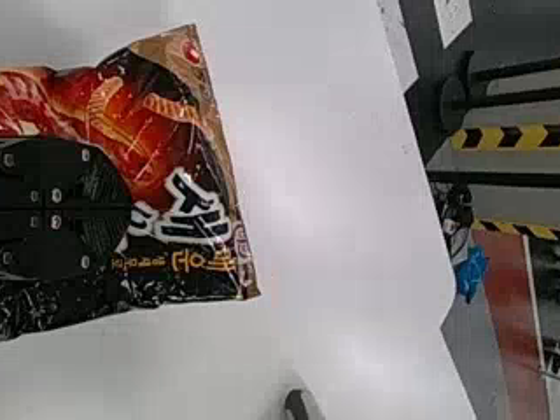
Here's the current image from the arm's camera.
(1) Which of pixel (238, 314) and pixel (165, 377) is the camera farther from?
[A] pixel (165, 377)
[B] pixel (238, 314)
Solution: [B]
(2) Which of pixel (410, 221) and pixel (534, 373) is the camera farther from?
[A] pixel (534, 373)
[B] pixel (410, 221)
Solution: [A]
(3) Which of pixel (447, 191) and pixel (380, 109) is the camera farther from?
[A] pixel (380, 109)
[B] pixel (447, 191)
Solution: [B]
